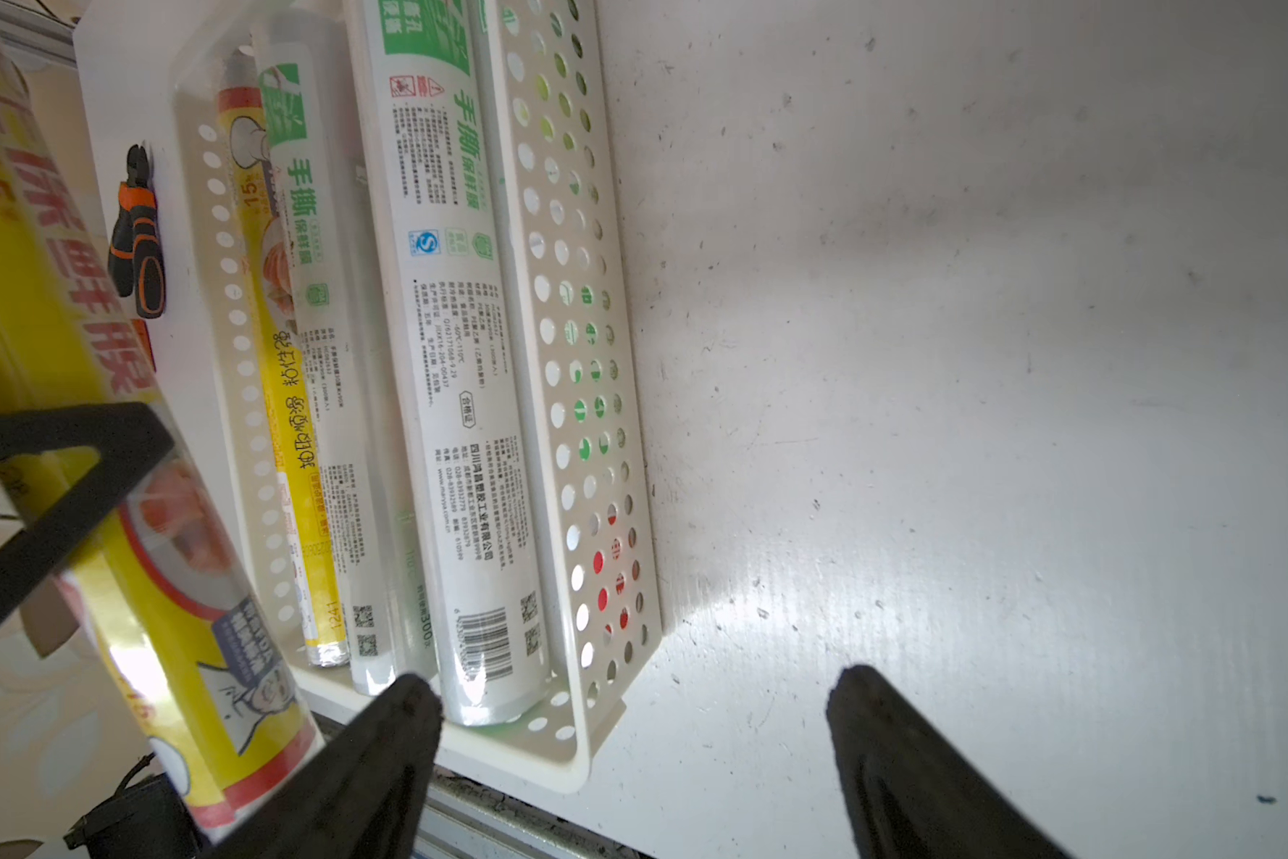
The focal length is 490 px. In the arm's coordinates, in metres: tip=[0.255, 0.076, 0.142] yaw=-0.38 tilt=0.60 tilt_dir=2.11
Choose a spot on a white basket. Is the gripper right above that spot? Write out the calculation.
White basket: at (543, 747)
Going straight down, the gripper lands at: (770, 520)
Gap right in the picture ~ -0.070 m
Gap up in the picture ~ -0.078 m
Picture right, in the arm's axes = (cos(yaw), sin(yaw)) = (cos(-0.38), sin(-0.38)) = (0.929, -0.371)
Picture up, in the arm's axes = (-sin(yaw), cos(yaw)) = (0.371, 0.929)
Move = gap right * picture right + gap up * picture up = -0.070 * (0.929, -0.371) + (-0.078) * (0.371, 0.929) = (-0.094, -0.046) m
Goal = tip + move = (0.255, 0.076) + (-0.094, -0.046) = (0.161, 0.030) m
Distance to move = sqrt((-0.094)**2 + (-0.046)**2) = 0.105 m
Lined up (within 0.02 m)? 0.105 >= 0.02, so no
